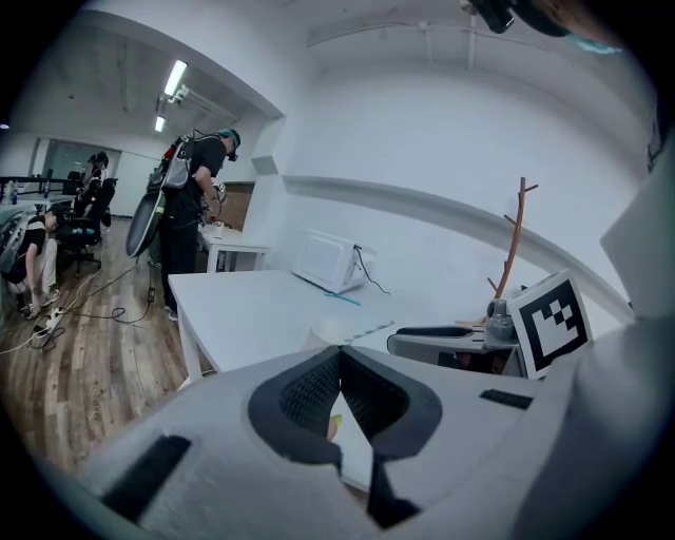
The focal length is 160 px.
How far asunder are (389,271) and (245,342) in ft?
3.480

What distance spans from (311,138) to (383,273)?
1462 millimetres

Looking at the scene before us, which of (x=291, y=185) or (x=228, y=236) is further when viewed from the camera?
(x=291, y=185)

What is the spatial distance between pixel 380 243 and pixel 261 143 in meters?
1.655

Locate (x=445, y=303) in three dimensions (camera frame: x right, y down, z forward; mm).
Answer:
(757, 237, 981)

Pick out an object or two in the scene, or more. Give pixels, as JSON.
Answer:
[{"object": "straw", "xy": [372, 331]}]

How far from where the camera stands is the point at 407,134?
3.051ft

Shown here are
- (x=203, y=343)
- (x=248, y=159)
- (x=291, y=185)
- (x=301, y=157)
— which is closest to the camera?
(x=203, y=343)

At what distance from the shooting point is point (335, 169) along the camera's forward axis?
119.2 centimetres

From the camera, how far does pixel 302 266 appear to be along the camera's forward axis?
0.768 metres

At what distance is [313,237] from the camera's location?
2.400 ft

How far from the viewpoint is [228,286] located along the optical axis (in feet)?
1.528

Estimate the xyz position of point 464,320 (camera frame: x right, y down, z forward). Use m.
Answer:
(0.889, 0.355, 0.915)

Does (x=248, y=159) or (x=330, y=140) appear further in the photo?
(x=248, y=159)

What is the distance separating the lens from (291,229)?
1581 mm

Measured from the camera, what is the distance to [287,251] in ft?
5.249

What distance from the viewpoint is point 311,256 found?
2.423 feet

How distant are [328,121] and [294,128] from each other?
15.36 inches
